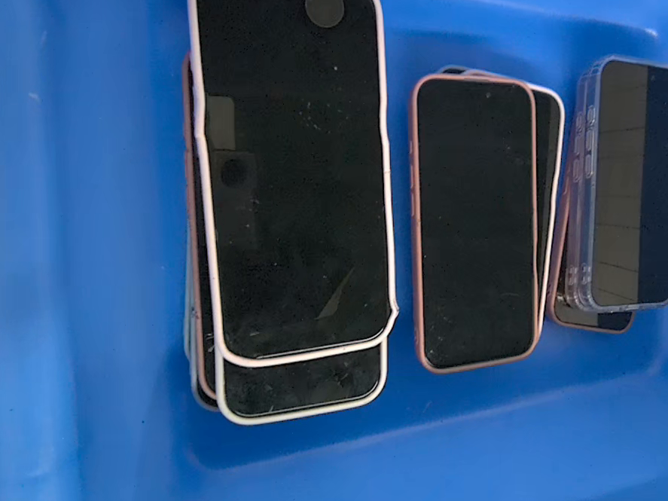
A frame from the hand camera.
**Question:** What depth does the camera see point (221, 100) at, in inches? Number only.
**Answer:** 8.1

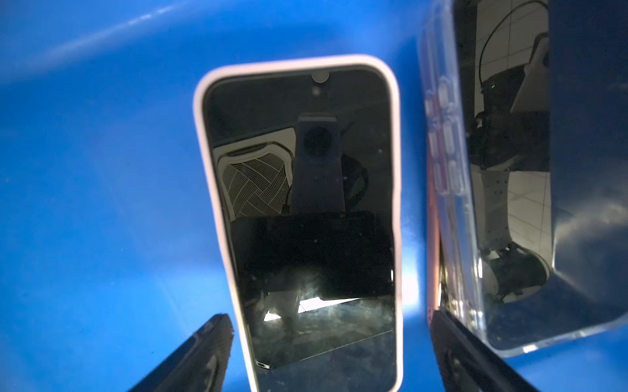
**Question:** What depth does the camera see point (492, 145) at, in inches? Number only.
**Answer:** 4.1

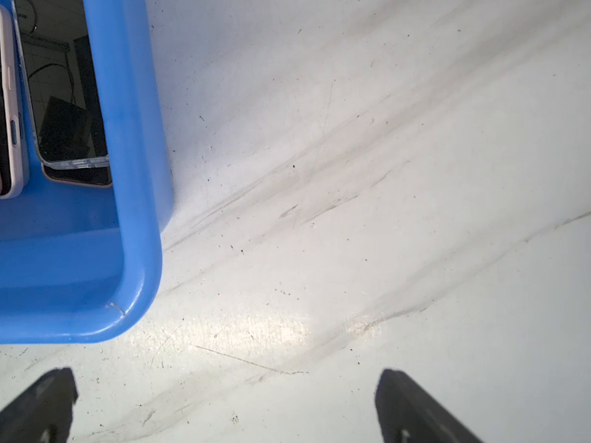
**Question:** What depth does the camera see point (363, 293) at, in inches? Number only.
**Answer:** 11.0

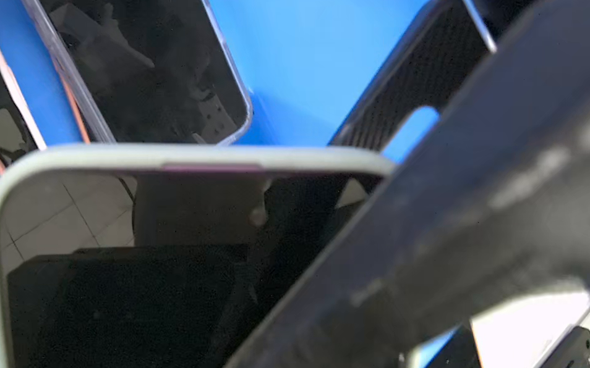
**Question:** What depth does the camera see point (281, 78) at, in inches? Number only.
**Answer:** 9.0

